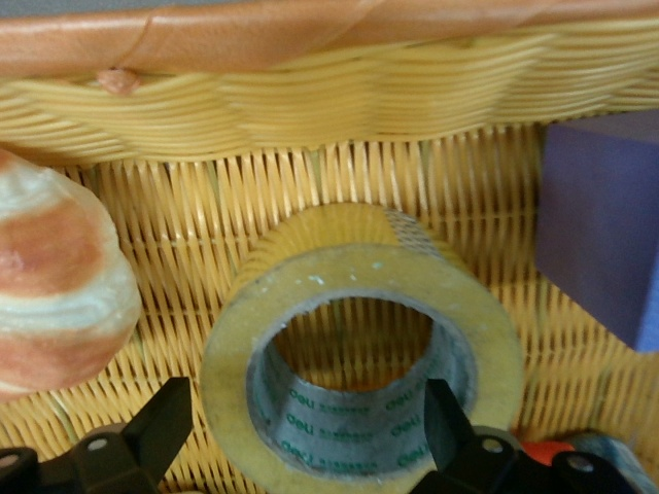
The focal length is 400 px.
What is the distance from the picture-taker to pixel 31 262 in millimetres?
118

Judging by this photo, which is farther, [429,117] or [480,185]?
[480,185]

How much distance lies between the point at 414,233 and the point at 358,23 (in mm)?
72

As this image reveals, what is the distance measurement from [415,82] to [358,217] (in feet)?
0.160

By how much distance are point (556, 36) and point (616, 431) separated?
20.7 cm

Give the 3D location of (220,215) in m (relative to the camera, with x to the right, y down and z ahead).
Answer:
(-0.046, -0.015, 0.164)

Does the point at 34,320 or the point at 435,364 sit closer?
the point at 34,320

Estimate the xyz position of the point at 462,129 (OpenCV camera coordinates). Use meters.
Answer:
(0.049, -0.046, 0.149)

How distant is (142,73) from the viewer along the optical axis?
0.318 ft

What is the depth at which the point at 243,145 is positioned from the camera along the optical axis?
147 mm

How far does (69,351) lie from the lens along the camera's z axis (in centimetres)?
12.9

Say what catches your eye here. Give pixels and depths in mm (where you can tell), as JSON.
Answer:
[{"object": "cube", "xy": [607, 217], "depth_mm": 123}, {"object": "tape", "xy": [360, 300]}, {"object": "croissant", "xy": [51, 278], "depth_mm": 122}]

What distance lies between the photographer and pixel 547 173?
0.499 ft

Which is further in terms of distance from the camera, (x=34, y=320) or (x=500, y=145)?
(x=500, y=145)

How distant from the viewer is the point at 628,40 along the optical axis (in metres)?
0.100

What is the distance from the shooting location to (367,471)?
15.7 centimetres

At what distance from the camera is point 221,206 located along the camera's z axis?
16.2 cm

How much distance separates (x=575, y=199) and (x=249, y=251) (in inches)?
4.88
